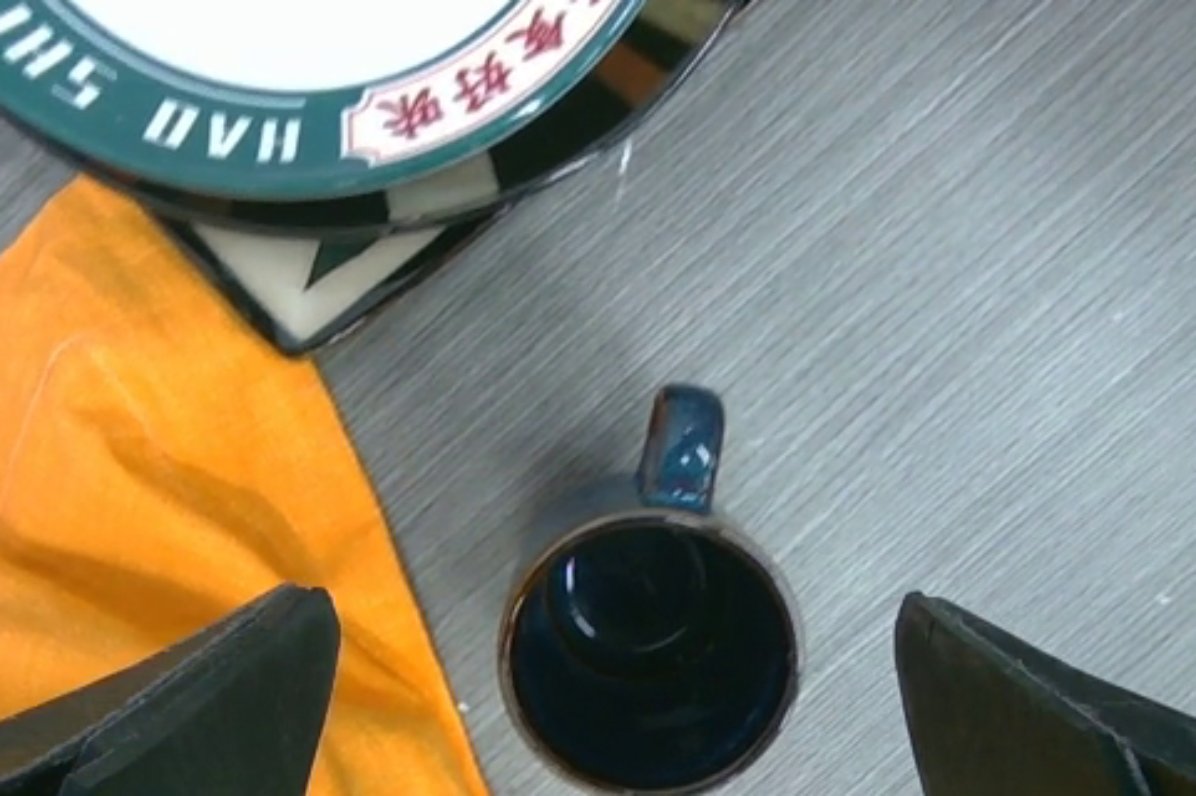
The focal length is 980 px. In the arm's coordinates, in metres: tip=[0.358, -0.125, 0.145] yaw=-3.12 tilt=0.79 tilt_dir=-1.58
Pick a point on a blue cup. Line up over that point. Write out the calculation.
Blue cup: pixel (647, 630)
Going straight down, the gripper lands at: (606, 520)
Offset right in the picture ≈ 0.011 m
Offset up in the picture ≈ -0.030 m
Picture right, in the arm's axes = (cos(yaw), sin(yaw)) = (cos(-3.12), sin(-3.12)) = (-1.000, -0.022)
Picture up, in the arm's axes = (-sin(yaw), cos(yaw)) = (0.022, -1.000)
Move = offset right · picture right + offset up · picture up = 0.011 · (-1.000, -0.022) + (-0.030) · (0.022, -1.000) = (-0.012, 0.030) m
New position = tip + move = (0.358, -0.125) + (-0.012, 0.030) = (0.346, -0.095) m
Length of the move = √((-0.012)² + 0.030²) = 0.032 m
Lined up to begin with (within 0.02 m)? 0.032 ≥ 0.02, so no
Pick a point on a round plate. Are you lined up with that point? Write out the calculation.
Round plate: pixel (267, 46)
Going straight down, the gripper lands at: (606, 520)
Offset right in the picture ≈ -0.080 m
Offset up in the picture ≈ 0.117 m
Picture right, in the arm's axes = (cos(yaw), sin(yaw)) = (cos(-3.12), sin(-3.12)) = (-1.000, -0.022)
Picture up, in the arm's axes = (-sin(yaw), cos(yaw)) = (0.022, -1.000)
Move = offset right · picture right + offset up · picture up = -0.080 · (-1.000, -0.022) + 0.117 · (0.022, -1.000) = (0.083, -0.115) m
New position = tip + move = (0.358, -0.125) + (0.083, -0.115) = (0.441, -0.240) m
Length of the move = √(0.083² + (-0.115)²) = 0.142 m
Lined up (within 0.02 m)? 0.142 ≥ 0.02, so no
